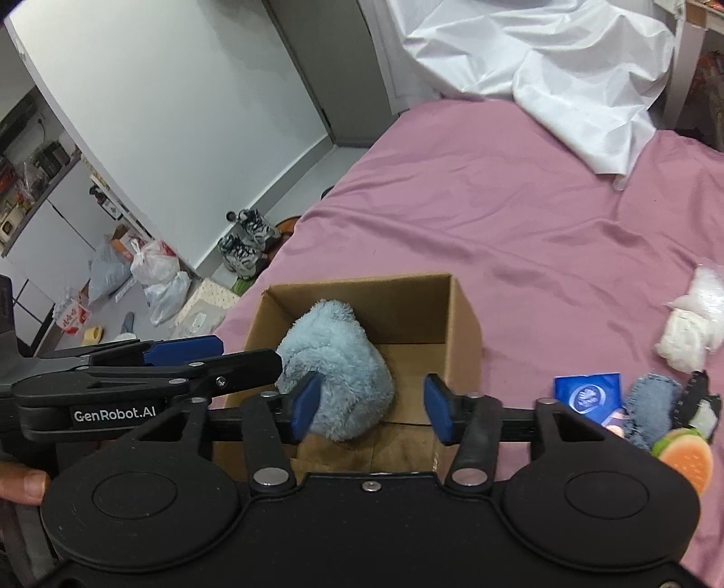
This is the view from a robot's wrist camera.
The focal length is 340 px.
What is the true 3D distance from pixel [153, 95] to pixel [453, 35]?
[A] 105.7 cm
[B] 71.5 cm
[A] 105.7 cm
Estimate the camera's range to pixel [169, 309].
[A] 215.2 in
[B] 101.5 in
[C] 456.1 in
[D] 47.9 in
[D] 47.9 in
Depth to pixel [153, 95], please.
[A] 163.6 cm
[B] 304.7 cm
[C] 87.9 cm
[C] 87.9 cm
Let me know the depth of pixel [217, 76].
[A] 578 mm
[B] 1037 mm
[B] 1037 mm
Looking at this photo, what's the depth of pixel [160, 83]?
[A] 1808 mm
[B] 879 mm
[B] 879 mm
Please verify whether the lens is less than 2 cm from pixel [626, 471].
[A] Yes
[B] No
[B] No
